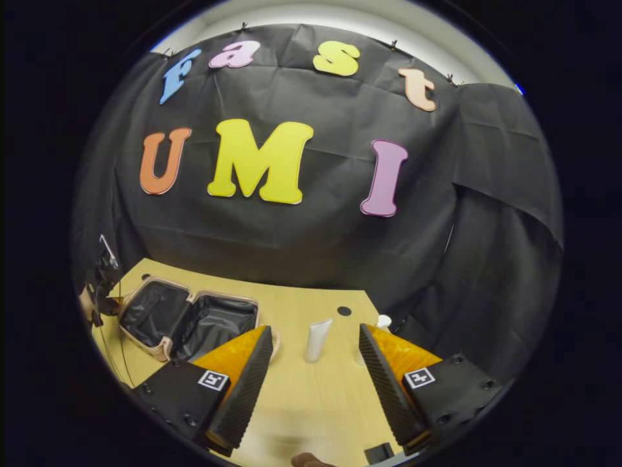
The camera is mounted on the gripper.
<question>Say the depth of the open suitcase at pixel column 186, row 318.</question>
<answer>0.485 m</answer>
<question>From the camera, how far is the table at pixel column 302, row 402?</question>
<answer>0.335 m</answer>
<question>Is point column 178, row 130 nearer to the camera than the white tube at pixel column 317, row 340, or the other way round?</question>
<answer>the white tube at pixel column 317, row 340</answer>
<question>What's the camera depth reading for point column 338, row 395?</question>
<answer>0.367 m</answer>
<question>How far does the camera sit from point column 415, row 226?</question>
<answer>0.860 m</answer>
